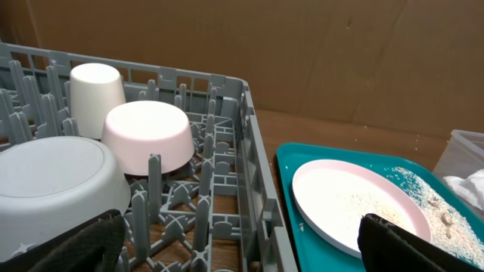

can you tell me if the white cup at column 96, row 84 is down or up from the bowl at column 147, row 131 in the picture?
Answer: Up
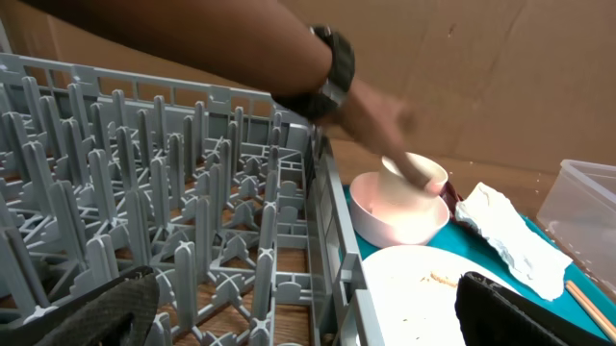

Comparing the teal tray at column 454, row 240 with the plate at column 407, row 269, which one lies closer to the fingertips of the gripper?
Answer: The plate
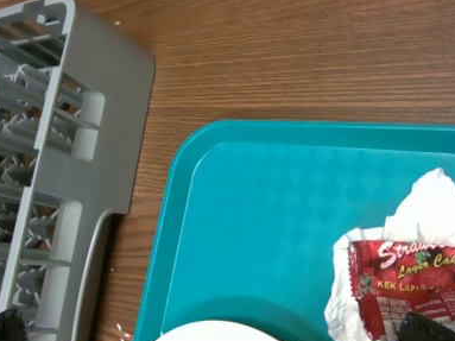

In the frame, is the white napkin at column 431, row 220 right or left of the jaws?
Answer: Right
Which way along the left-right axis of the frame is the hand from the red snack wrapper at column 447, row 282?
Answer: Left
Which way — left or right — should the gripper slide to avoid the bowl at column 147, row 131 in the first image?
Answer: Right
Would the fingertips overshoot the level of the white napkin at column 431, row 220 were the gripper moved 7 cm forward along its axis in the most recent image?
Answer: No
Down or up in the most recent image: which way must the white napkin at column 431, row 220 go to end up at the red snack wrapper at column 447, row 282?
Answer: Down
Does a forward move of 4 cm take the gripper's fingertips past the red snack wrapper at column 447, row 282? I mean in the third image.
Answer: No
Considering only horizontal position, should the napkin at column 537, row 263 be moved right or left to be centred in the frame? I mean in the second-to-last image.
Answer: Left
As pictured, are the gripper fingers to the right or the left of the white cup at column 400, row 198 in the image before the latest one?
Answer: Left
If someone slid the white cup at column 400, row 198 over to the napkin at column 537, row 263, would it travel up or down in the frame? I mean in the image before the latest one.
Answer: Down
